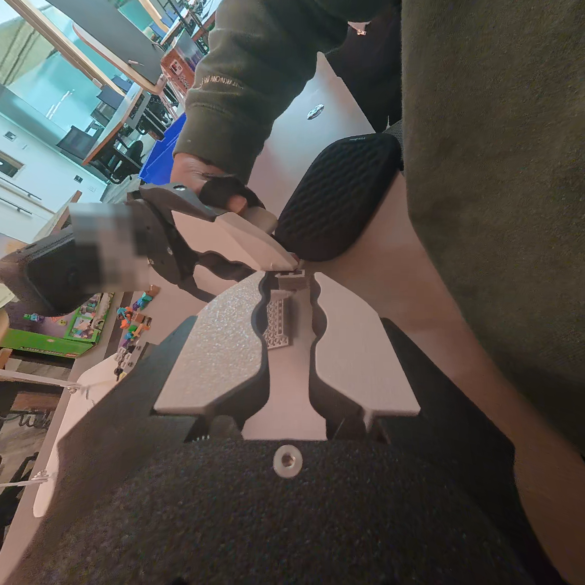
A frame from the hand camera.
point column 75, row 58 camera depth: 375 cm
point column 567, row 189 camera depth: 10 cm
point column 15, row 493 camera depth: 158 cm
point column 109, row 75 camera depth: 406 cm
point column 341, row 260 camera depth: 28 cm
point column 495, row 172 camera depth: 13 cm
